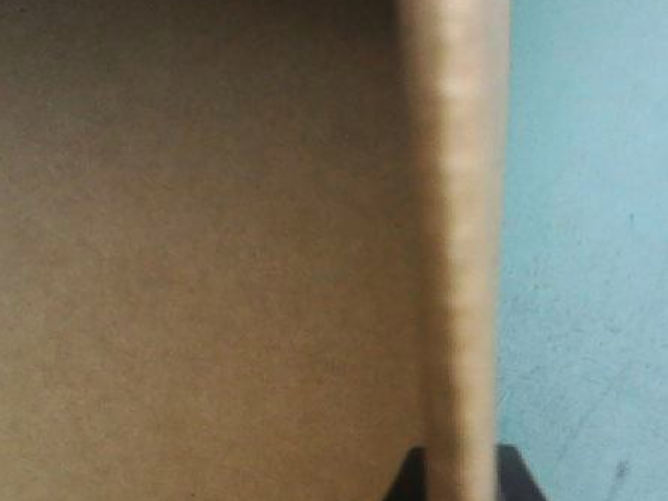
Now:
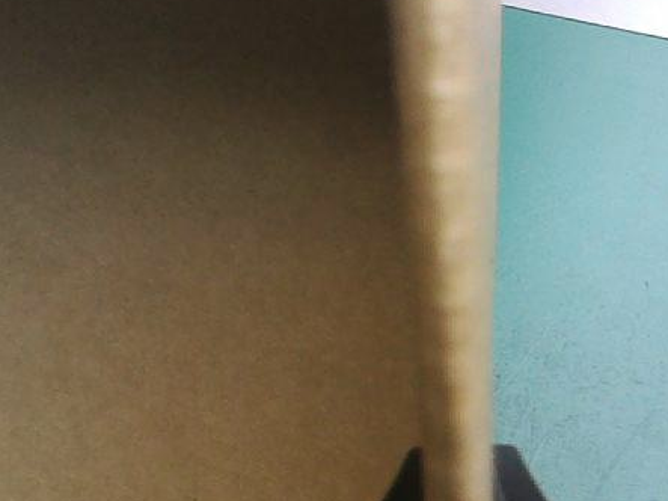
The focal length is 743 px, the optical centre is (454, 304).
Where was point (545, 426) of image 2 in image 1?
[509, 377]
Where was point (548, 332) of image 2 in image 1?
[517, 270]
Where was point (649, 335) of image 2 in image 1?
[629, 277]
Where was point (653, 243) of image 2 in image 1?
[641, 169]
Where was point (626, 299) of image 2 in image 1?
[606, 234]
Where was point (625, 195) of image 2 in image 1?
[612, 110]
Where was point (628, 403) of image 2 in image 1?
[602, 354]
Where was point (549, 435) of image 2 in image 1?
[513, 387]
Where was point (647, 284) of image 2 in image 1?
[631, 217]
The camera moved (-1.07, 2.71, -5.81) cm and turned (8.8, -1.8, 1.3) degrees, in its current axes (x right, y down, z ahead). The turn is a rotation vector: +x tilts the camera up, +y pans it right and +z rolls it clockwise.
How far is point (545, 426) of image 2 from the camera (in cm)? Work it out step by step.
Same point in image 1: (509, 377)
Lens distortion: small
With the camera's turn undone = (509, 377) rotated by (-8.8, 1.8, -1.3) degrees = (537, 494)
Disparity in y = 494 − 426 = 68 px
Pixels from centre = 494 − 304 = 190 px
Depth = (focal length × move down − pixels from centre × move ahead) / disparity = (743 × 2.71 − 190 × (-5.81)) / 68 = (2013.53 − (-1103.9)) / 68 = 3117.43 / 68 = 45.8 cm
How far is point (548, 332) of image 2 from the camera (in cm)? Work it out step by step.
Same point in image 1: (517, 270)
Lens distortion: small
With the camera's turn undone = (517, 270) rotated by (-8.8, 1.8, -1.3) degrees = (541, 383)
Disparity in y = 383 − 332 = 51 px
Pixels from centre = 383 − 304 = 79 px
Depth = (focal length × move down − pixels from centre × move ahead) / disparity = (743 × 2.71 − 79 × (-5.81)) / 51 = (2013.53 − (-458.99)) / 51 = 2472.52 / 51 = 48.5 cm
